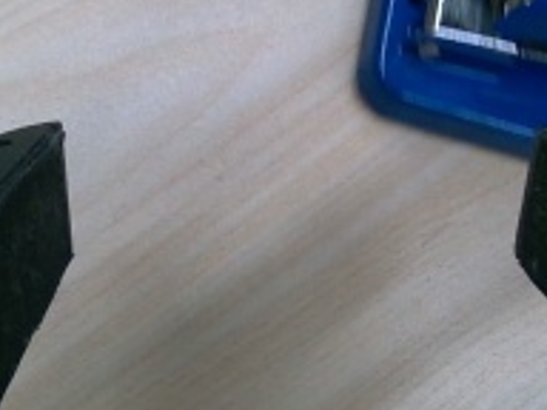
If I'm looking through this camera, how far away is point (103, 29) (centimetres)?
About 13.6 cm

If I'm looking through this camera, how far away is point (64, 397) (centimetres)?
About 12.1 cm

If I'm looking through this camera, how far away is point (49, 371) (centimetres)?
About 12.2 cm

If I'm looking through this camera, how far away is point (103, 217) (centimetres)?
About 12.8 cm

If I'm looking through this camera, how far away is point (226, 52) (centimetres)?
About 13.8 cm

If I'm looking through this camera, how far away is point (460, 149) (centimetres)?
About 14.0 cm

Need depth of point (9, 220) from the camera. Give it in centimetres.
About 7.8 cm

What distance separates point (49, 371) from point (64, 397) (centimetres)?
About 0.6 cm

